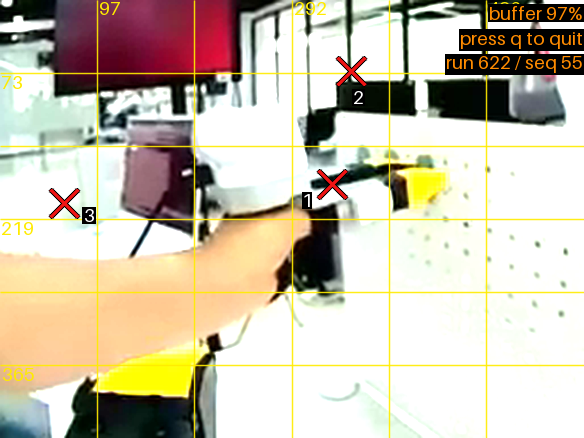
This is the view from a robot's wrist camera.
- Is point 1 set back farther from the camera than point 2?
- Nope
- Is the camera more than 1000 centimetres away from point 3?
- Nope
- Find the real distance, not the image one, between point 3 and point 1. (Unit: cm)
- 550.0 centimetres
